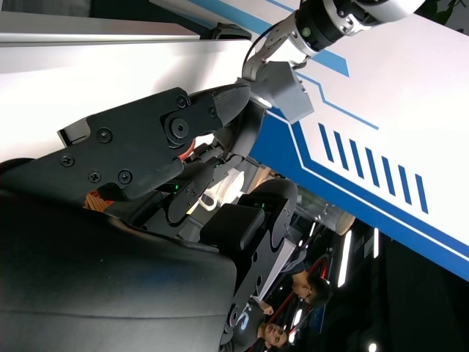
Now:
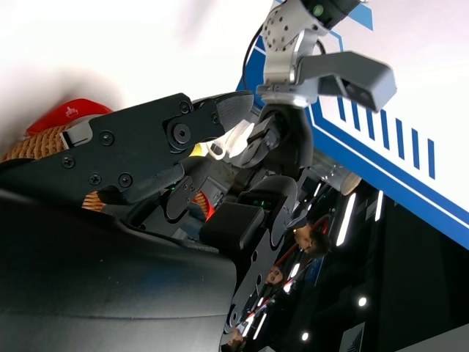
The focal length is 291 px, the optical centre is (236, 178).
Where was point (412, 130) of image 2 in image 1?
[399, 166]
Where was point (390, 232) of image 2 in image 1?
[390, 269]
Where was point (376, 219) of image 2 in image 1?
[375, 256]
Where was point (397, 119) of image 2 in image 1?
[383, 157]
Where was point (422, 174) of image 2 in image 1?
[414, 208]
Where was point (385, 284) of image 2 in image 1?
[394, 326]
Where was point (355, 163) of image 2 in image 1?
[347, 203]
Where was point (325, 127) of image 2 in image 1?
[313, 169]
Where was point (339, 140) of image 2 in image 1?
[329, 180]
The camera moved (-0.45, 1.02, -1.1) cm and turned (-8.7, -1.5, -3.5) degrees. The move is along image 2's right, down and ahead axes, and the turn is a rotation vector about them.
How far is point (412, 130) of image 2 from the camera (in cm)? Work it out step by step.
Same point in image 1: (399, 166)
Lens distortion: small
Corrected for the turn = (399, 166) rotated by (8.7, 1.5, 3.5) degrees = (414, 131)
Shift in x = 414 − 412 = 2 px, too small to triangulate
Depth by eye ≈ 102.0 cm
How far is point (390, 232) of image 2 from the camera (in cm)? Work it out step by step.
Same point in image 1: (390, 269)
Lens distortion: small
Corrected for the turn = (390, 269) rotated by (8.7, 1.5, 3.5) degrees = (390, 232)
Shift in x = 390 − 390 = 0 px, too small to triangulate
Depth by eye ≈ 346.9 cm
